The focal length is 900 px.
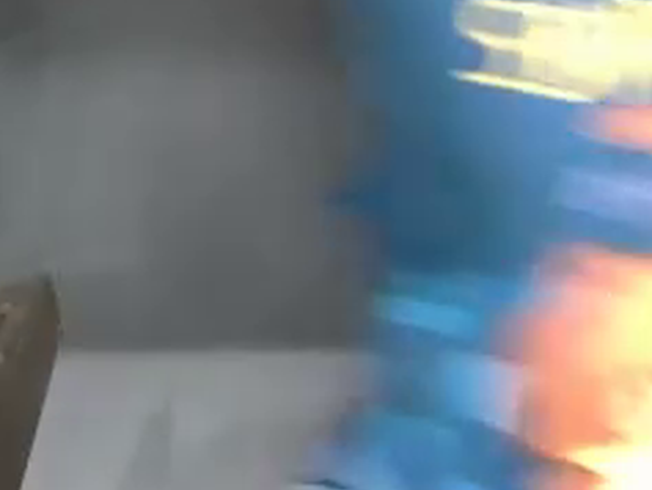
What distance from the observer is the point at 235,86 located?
452mm

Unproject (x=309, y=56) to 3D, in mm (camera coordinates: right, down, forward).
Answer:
(-8, -93, 459)

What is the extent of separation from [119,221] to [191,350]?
0.079 m

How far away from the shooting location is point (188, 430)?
345 millimetres

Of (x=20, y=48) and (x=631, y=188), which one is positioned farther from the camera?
(x=20, y=48)

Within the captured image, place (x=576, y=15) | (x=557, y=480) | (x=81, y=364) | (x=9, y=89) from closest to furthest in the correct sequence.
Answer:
(x=576, y=15) → (x=557, y=480) → (x=81, y=364) → (x=9, y=89)

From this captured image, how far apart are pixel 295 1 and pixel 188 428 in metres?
0.231

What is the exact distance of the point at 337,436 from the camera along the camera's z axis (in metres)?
0.335

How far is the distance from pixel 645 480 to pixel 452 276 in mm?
103

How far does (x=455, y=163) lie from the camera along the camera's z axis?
24.8cm

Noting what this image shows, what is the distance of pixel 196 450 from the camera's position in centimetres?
33.9

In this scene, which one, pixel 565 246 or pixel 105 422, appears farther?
pixel 105 422

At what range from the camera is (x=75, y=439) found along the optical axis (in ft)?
1.132

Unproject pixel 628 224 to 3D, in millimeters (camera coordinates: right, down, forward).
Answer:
(82, -5, 243)

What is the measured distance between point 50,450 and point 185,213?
12.3 centimetres

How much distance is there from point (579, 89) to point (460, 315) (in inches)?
2.81

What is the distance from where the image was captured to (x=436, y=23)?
9.31 inches

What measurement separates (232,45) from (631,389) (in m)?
0.279

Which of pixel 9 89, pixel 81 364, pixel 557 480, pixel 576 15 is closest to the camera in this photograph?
pixel 576 15

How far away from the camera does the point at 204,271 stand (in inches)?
15.41

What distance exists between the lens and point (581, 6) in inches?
9.11

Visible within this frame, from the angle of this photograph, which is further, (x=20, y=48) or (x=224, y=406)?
(x=20, y=48)

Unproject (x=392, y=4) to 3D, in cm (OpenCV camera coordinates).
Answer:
(1.7, -6.2, 24.0)
